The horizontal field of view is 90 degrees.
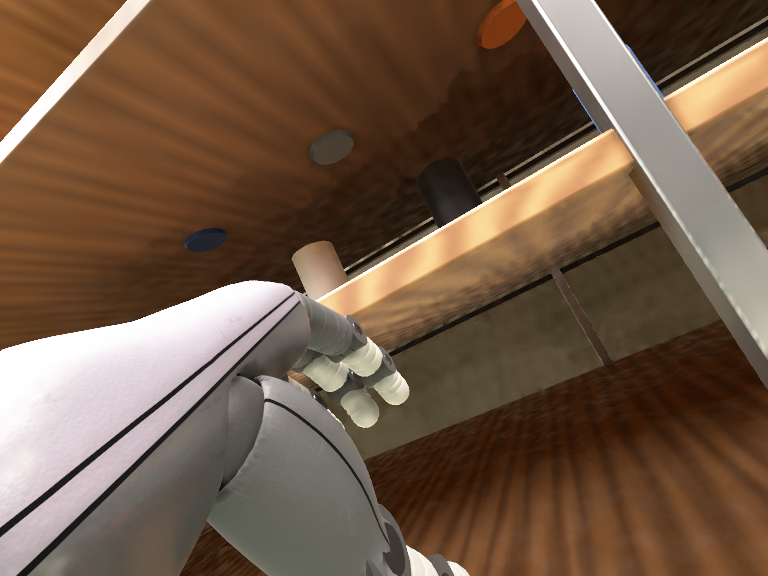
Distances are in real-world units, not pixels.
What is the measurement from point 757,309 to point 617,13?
876 millimetres

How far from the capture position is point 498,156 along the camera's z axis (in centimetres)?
125.5

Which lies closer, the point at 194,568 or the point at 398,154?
the point at 398,154

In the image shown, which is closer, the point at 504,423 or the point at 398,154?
the point at 398,154

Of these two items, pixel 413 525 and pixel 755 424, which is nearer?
pixel 755 424

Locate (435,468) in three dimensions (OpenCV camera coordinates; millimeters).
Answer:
(147, 514, 1089)

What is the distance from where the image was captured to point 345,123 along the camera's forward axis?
73.9 cm

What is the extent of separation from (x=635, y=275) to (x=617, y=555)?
160.9 centimetres

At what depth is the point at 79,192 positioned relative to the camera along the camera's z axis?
0.602 metres

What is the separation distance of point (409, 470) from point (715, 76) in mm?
1186

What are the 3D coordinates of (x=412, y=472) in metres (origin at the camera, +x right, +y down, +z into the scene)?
(0.086, 0.556, 1.152)

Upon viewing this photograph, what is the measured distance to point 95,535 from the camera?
0.042 m

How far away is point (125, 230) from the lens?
0.742m

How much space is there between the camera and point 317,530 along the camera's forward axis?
72mm

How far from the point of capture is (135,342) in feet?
0.199

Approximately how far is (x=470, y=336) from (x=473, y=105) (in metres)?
1.345

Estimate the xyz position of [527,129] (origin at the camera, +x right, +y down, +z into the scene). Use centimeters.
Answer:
(43.4, -47.9, 115.7)

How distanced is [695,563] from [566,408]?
68.7cm

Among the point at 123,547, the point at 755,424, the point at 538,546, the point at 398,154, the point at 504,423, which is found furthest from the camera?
the point at 504,423

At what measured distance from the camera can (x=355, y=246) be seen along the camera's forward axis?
1.458 metres

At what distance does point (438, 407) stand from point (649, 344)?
104.7 centimetres

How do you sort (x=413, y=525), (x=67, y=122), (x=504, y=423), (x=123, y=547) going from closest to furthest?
(x=123, y=547), (x=67, y=122), (x=413, y=525), (x=504, y=423)

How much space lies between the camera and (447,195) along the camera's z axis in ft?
2.158
